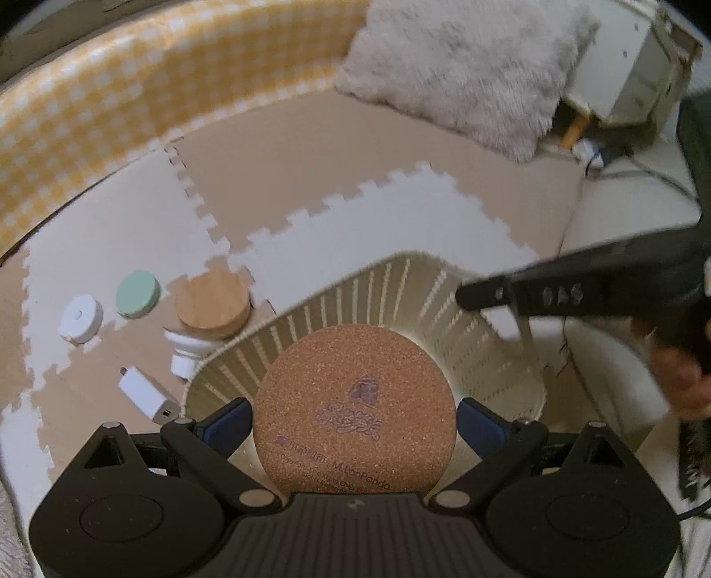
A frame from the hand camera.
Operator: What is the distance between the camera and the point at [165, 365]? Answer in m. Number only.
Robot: 0.263
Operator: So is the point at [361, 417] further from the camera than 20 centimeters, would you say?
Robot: no
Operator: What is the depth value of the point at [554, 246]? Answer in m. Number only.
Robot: 0.358
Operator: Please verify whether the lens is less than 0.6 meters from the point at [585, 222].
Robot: yes
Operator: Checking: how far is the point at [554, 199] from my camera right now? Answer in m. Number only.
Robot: 0.408
